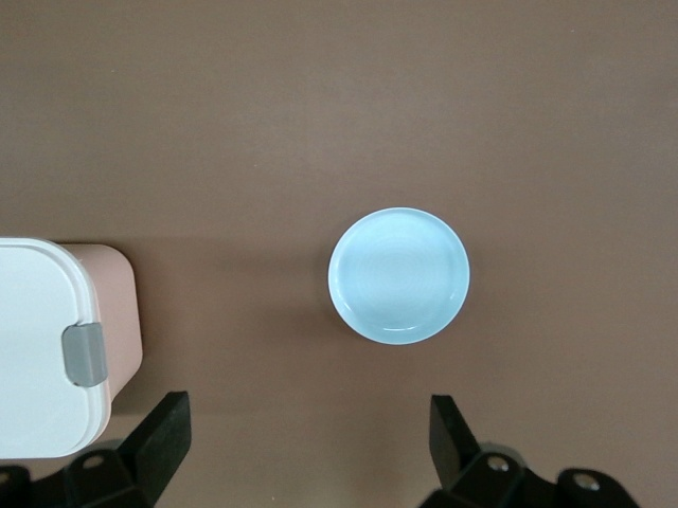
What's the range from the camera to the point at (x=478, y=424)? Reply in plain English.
The point at (x=478, y=424) lies at roughly 59.1 centimeters from the camera.

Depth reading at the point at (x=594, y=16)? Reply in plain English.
The estimated depth of the point at (x=594, y=16) from the camera is 49.4 centimeters.

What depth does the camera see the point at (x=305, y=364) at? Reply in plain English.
The estimated depth of the point at (x=305, y=364) from the camera is 57.9 centimeters.

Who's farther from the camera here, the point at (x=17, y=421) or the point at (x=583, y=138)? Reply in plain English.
Of the point at (x=17, y=421) and the point at (x=583, y=138), the camera is farther from the point at (x=583, y=138).

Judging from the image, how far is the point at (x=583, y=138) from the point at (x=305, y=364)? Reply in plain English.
A string stretched from the point at (x=583, y=138) to the point at (x=305, y=364) would measure 47.5 centimeters.

